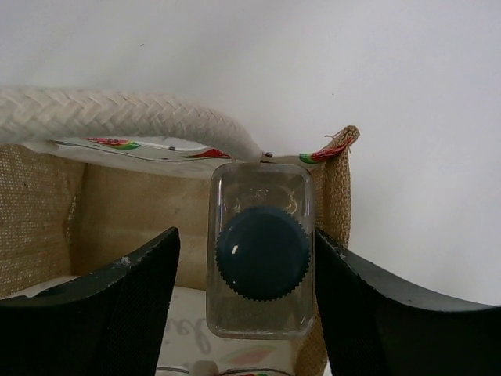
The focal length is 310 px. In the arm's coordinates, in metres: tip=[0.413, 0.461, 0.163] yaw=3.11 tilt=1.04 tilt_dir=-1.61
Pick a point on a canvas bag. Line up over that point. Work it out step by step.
Canvas bag: pixel (73, 215)
Going straight down, the gripper lands at: (242, 232)
Gap right in the picture: about -0.149 m
Gap up in the picture: about 0.016 m
Picture right, in the arm's axes = (cos(yaw), sin(yaw)) = (cos(3.11), sin(3.11)) = (-1.000, 0.032)
Picture up, in the arm's axes = (-sin(yaw), cos(yaw)) = (-0.032, -1.000)
Move = gap right * picture right + gap up * picture up = -0.149 * (-1.000, 0.032) + 0.016 * (-0.032, -1.000) = (0.148, -0.021) m
Goal = tip + move = (0.413, 0.461) + (0.148, -0.021) = (0.561, 0.440) m
Length of the move = sqrt(0.148^2 + (-0.021)^2) = 0.149 m
Lined up before the move (within 0.02 m)? 0.149 >= 0.02, so no
